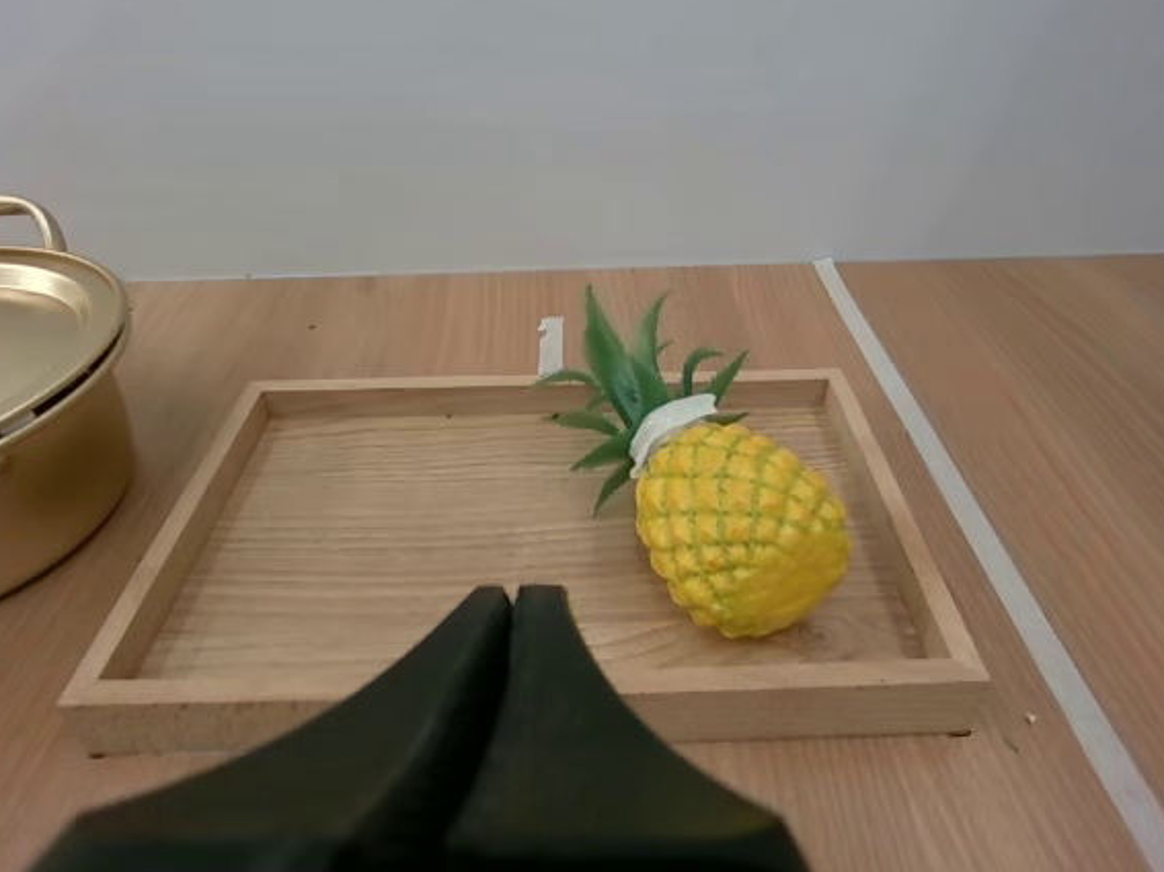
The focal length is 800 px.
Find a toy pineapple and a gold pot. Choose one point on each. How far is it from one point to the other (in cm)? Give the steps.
Toy pineapple: at (740, 524), depth ≈ 22.4 cm
Gold pot: at (37, 438), depth ≈ 25.9 cm
Offset across the image ≈ 22.6 cm
Depth offset = 25.9 - 22.4 = 3.5 cm
Straight-line distance = √(offset across the image² + depth offset²) = √(22.6² + 3.5²) = 22.9 cm
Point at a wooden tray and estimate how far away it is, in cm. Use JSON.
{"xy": [343, 509], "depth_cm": 30.2}
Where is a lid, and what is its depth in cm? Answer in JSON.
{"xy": [33, 314], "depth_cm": 30.6}
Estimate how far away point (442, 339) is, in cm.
42.1
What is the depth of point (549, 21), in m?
0.401
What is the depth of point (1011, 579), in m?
0.278
